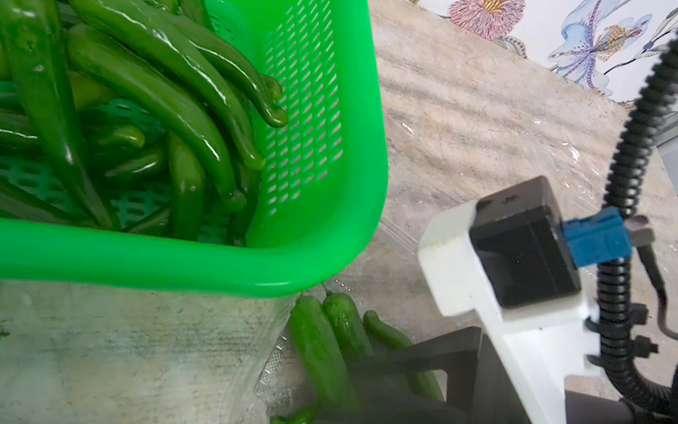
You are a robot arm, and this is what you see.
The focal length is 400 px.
From the viewpoint of this photo, the point at (395, 6) is 0.430 m away.
The distance from the camera to the point at (607, 122) is 0.598 m.
The vector from the point at (395, 6) to the point at (639, 138) has a length of 0.369 m.
Seen from the camera, the point at (639, 138) lies at a depth of 0.108 m.
Seen from the camera, the point at (228, 26) lies at a depth of 0.299 m.
As the crow flies, the point at (368, 180) to the point at (607, 122) is 0.582 m.
Going straight from the point at (431, 257) to the point at (338, 21) covers 0.151 m.
